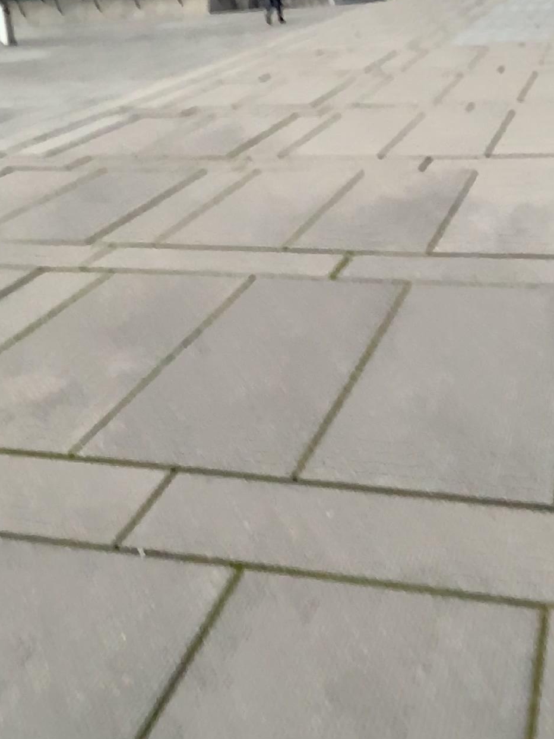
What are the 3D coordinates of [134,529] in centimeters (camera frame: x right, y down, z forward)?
(-39, 44, 264)

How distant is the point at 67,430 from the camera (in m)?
3.21

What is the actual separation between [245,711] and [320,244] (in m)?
3.19

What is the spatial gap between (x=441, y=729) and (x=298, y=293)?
8.58 feet

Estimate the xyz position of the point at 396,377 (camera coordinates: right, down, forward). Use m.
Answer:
(0.43, 0.03, 3.37)

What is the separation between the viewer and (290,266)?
4.60 meters

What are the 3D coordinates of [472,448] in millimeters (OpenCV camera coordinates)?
(594, 241, 2857)

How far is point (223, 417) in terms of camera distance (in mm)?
3195

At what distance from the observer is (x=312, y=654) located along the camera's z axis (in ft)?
6.94

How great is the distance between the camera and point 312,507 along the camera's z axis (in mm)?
2658

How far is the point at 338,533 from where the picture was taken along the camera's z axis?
8.31 ft

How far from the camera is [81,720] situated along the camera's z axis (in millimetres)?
2001

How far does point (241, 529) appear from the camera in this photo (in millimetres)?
2594

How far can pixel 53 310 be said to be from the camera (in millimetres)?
4303

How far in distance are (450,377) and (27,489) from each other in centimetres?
147
